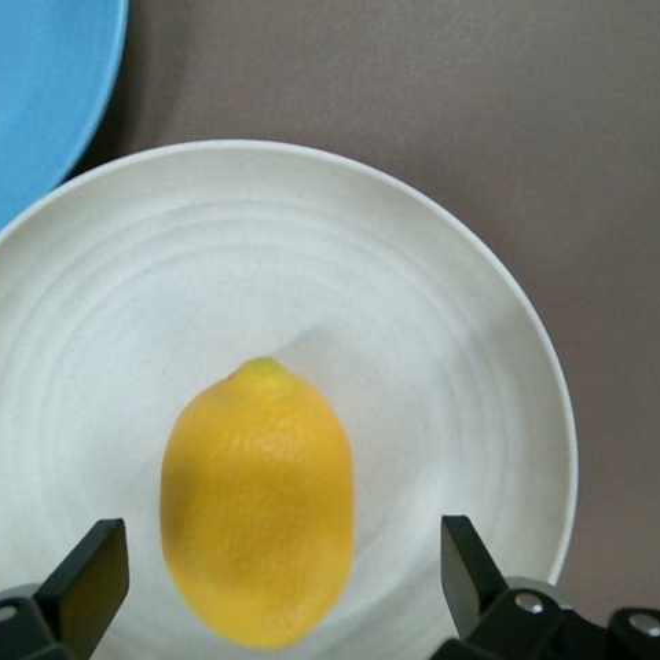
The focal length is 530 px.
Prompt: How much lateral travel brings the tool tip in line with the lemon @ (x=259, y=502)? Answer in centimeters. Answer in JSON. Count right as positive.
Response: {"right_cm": -0.7}

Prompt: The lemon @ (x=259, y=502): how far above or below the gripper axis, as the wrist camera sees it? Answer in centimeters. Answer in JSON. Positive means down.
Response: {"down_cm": -1.2}

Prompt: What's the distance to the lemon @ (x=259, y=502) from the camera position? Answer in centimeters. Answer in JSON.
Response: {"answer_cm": 15.3}

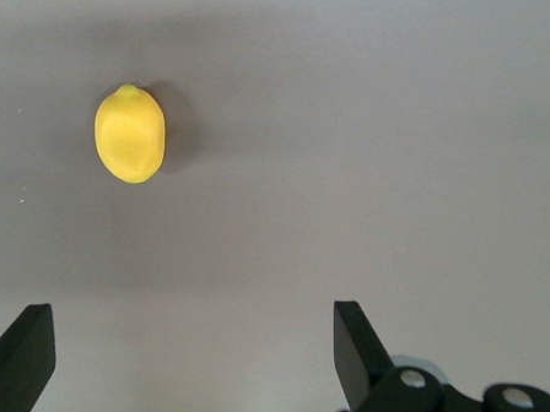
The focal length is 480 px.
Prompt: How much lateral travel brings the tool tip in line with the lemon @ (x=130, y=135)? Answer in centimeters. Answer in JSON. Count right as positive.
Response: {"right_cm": -6.9}

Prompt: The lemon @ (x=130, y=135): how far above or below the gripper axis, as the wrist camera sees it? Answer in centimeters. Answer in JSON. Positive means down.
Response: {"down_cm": -3.2}

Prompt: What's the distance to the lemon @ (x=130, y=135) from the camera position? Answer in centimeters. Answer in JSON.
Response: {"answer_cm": 41.5}

